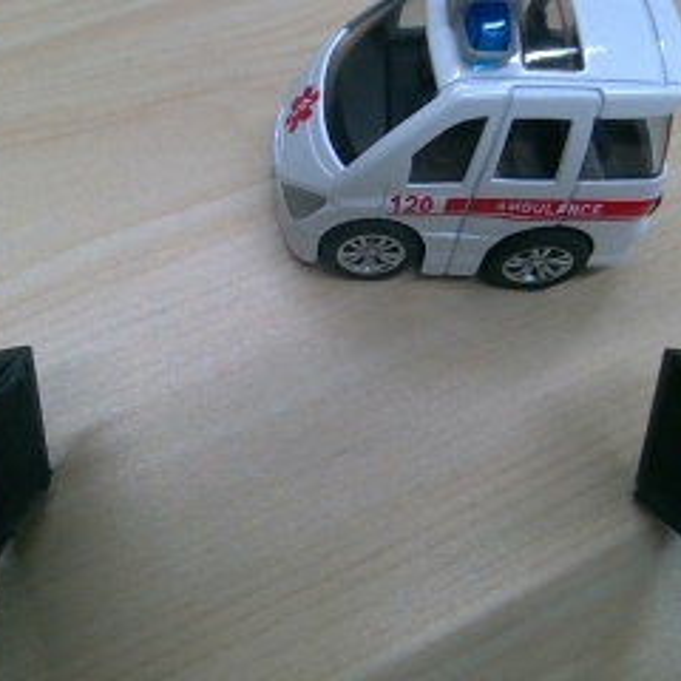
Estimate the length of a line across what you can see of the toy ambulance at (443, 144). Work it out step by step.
Real size: about 5.9 cm
Opposite edges: (273, 144), (668, 144)
Size in the image = 668 - 273 = 395 px
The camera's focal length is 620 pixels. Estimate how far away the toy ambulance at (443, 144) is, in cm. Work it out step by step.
Depth = focal length * real size / size in the image = 620 * 5.9 / 395 = 9.3 cm
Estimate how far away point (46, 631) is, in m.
0.09
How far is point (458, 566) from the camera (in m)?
0.09
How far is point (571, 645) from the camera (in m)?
0.09
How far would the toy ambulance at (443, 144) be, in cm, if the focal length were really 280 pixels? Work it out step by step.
Depth = focal length * real size / size in the image = 280 * 5.9 / 395 = 4.2 cm
